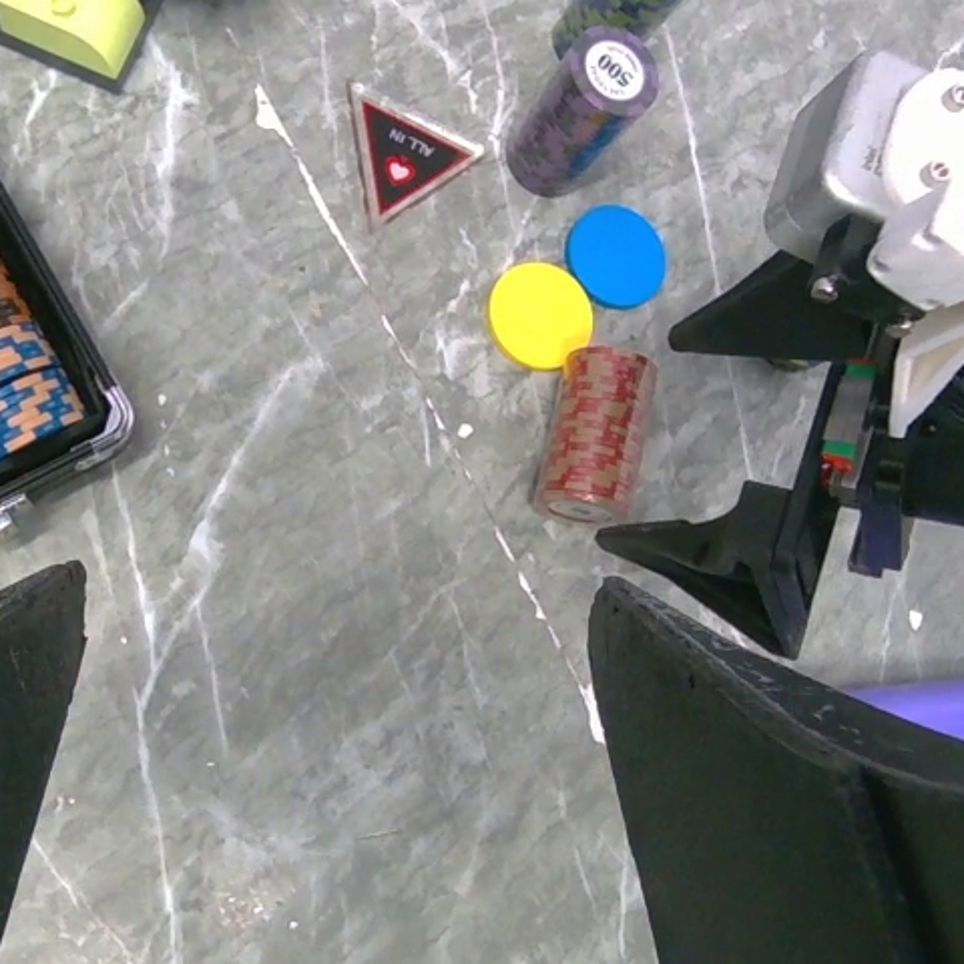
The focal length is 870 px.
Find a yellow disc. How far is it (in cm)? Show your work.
Location: (539, 302)
Endpoints: (540, 264), (540, 368)
Apparent size = 368 - 264 = 104 px
True size ≈ 4.8 cm
Depth = focal length · true size / apparent size = 870 · 4.8 / 104 = 40.2 cm
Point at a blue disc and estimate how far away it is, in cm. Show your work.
Location: (617, 252)
Endpoints: (584, 214), (650, 298)
Apparent size = √((650 - 584)² + (298 - 214)²) = 107 px
True size ≈ 5.0 cm
Depth = focal length · true size / apparent size = 870 · 5.0 / 107 = 40.7 cm
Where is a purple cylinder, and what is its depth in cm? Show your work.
Location: (599, 95)
Endpoints: (551, 84), (611, 140)
Apparent size = √((611 - 551)² + (140 - 84)²) = 82 px
True size ≈ 3.4 cm
Depth = focal length · true size / apparent size = 870 · 3.4 / 82 = 36.1 cm
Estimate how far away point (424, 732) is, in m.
0.352
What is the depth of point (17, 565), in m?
0.325
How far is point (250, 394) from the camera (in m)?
0.357
